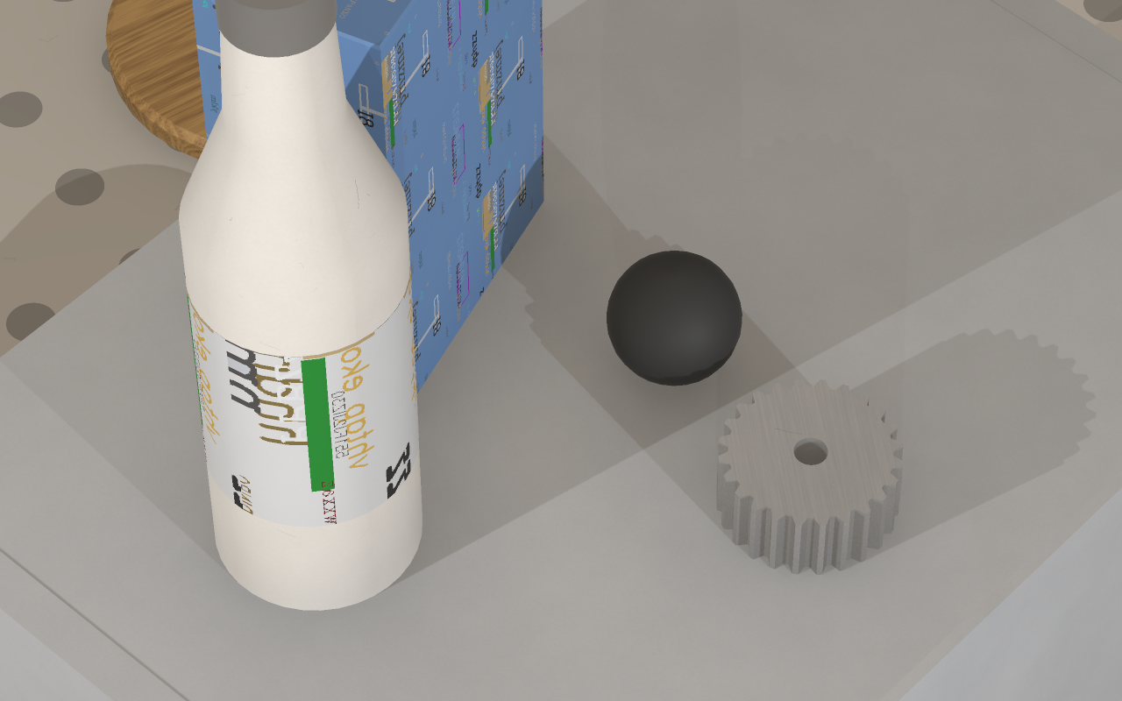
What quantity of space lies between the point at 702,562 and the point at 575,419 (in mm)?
63

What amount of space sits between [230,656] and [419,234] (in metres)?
0.131

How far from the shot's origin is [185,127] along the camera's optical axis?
166.5 cm

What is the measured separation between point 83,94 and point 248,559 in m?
0.552

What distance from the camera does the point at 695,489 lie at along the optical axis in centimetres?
121.3

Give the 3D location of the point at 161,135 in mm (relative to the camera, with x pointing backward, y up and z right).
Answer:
(-1673, 86, -160)

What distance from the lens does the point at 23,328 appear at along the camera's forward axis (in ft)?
5.310

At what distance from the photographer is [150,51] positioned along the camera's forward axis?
1.691 m

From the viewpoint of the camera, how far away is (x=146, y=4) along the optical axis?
5.600 ft

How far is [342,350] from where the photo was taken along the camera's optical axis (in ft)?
3.608

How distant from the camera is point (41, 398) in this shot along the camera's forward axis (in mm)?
1235

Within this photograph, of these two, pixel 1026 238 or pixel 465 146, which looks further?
pixel 1026 238

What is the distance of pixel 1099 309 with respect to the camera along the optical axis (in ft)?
4.118

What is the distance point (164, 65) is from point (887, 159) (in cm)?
47.4

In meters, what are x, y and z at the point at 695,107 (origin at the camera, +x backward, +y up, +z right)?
(-1.307, 0.076, 0.042)

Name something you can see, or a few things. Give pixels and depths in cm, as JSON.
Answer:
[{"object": "bottle", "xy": [301, 320], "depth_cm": 108.6}]

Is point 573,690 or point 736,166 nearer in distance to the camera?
point 573,690

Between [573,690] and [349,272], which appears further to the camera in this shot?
[573,690]
